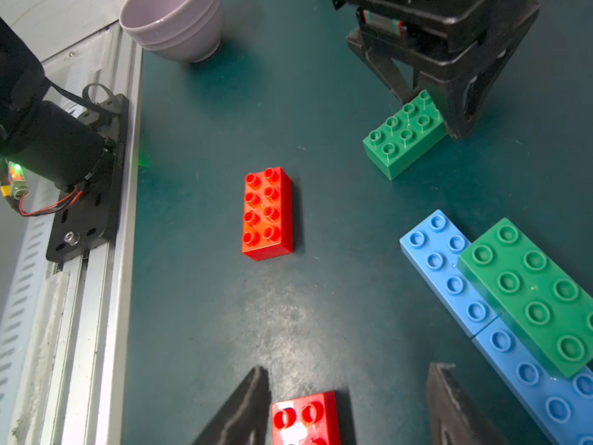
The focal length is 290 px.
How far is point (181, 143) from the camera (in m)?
0.314
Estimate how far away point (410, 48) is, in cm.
15.8
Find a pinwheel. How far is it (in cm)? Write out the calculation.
Location: (540, 296)
Edge pixels: (490, 363), (583, 290)
Size in pixels = √((583 − 490)² + (363 − 290)²) = 118 px
Actual size ≈ 5.4 cm
Distance from the camera = focal length × actual size ÷ size in pixels = 290 × 5.4 ÷ 118 = 13.3 cm
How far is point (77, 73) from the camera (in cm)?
44.9
